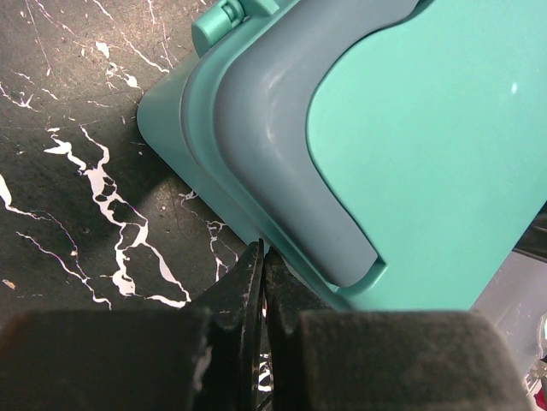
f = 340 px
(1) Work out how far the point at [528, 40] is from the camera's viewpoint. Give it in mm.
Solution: 134
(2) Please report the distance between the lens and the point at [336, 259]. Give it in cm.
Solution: 11.3
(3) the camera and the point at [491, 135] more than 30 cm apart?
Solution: no
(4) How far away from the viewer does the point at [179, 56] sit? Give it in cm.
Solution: 21.1
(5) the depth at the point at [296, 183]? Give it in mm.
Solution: 98
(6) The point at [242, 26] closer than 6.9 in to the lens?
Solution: yes
